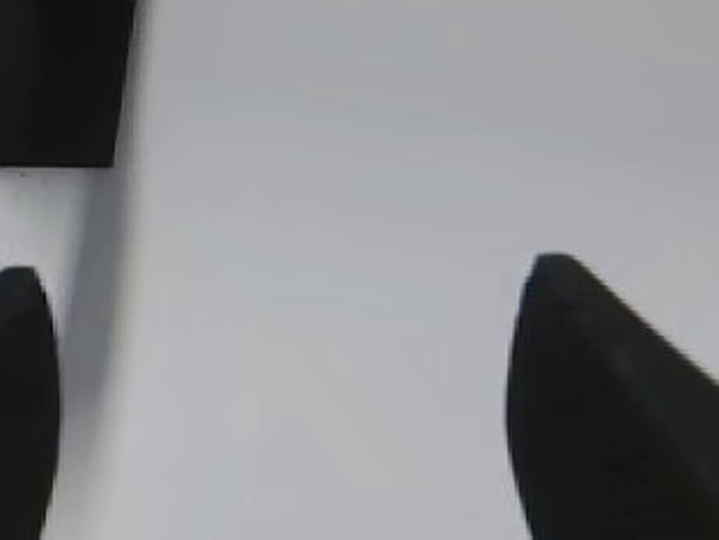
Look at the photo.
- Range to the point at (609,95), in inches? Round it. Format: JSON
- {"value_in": 17}
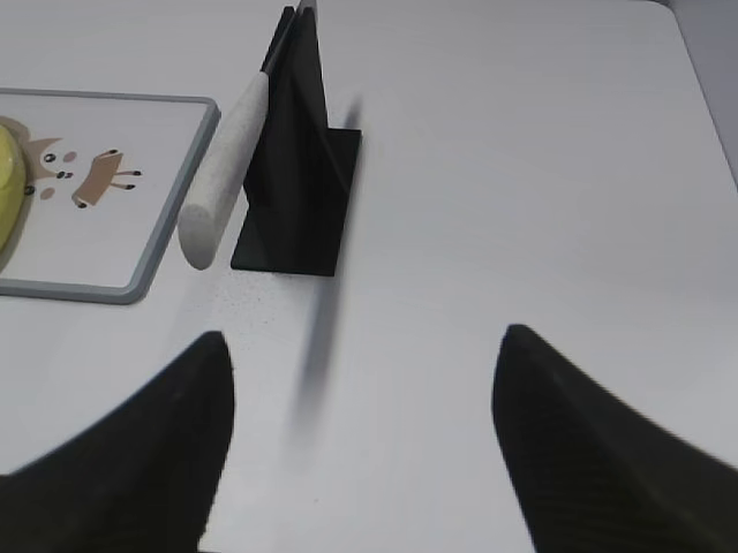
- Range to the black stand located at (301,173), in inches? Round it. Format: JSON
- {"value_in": 16}
